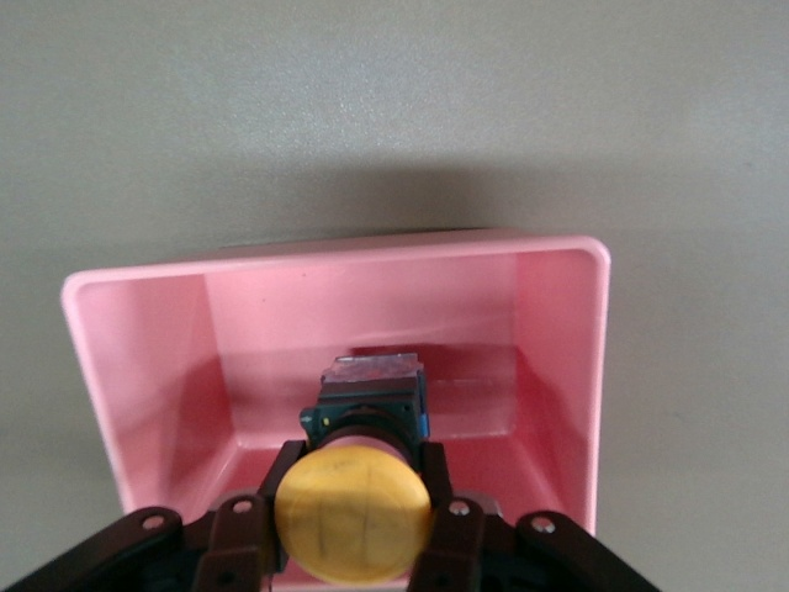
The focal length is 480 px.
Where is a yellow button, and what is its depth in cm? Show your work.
Location: (351, 506)
Edge pixels: (275, 515), (430, 515)
Apparent size = 430 - 275 = 155 px
True size ~ 3.8 cm
Depth = focal length * true size / apparent size = 480 * 3.8 / 155 = 11.8 cm
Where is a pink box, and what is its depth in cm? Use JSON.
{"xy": [204, 354], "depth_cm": 19.0}
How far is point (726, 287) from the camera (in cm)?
19.8
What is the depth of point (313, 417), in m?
0.15
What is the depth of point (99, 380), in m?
0.13
